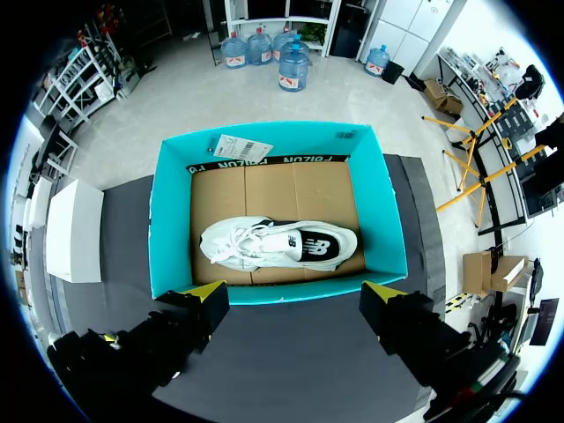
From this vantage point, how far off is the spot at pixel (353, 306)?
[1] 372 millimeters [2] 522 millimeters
[1]
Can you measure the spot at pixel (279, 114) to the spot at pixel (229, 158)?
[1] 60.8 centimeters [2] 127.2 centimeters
[2]
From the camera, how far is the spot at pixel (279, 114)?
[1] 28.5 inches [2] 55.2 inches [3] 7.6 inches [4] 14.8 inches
[2]
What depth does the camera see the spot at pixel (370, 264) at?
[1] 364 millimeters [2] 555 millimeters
[1]
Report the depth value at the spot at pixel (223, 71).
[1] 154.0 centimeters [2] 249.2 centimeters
[1]
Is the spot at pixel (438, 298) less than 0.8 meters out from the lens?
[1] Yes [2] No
[1]
